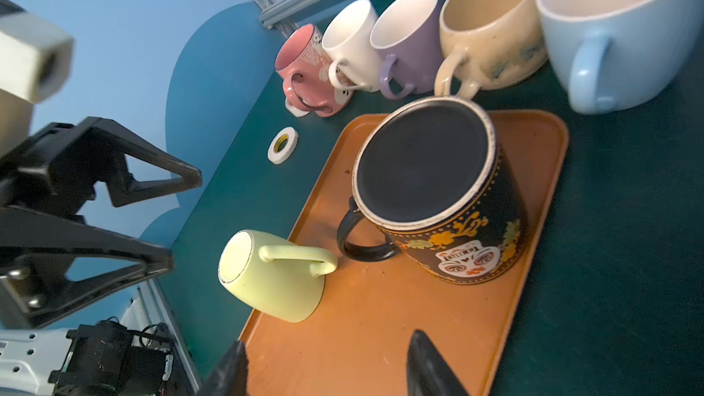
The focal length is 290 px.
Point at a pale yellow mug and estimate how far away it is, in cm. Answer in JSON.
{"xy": [271, 271], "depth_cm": 29.5}
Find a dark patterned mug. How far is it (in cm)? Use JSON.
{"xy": [434, 184], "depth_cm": 18.4}
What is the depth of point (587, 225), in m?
0.213
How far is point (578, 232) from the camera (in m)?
0.215
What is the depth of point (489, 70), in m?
0.280
